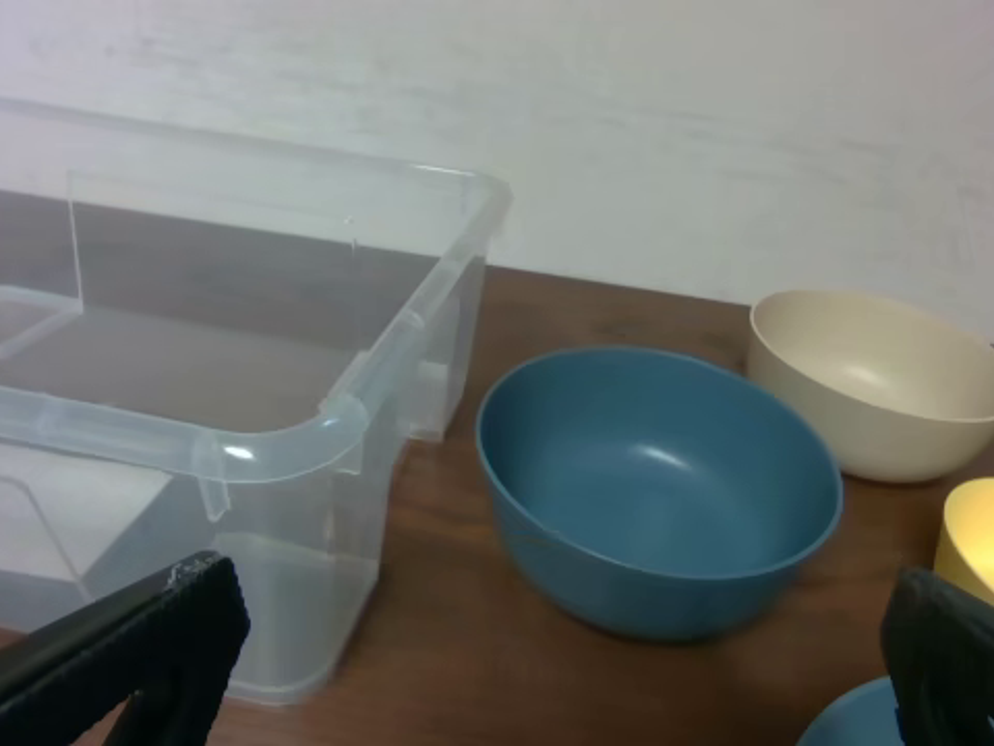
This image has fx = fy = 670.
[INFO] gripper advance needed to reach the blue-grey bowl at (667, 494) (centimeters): 23.7
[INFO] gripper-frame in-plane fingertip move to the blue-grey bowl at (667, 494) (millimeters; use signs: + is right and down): 61, 144
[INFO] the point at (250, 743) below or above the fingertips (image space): below
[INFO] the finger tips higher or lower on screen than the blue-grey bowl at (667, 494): lower
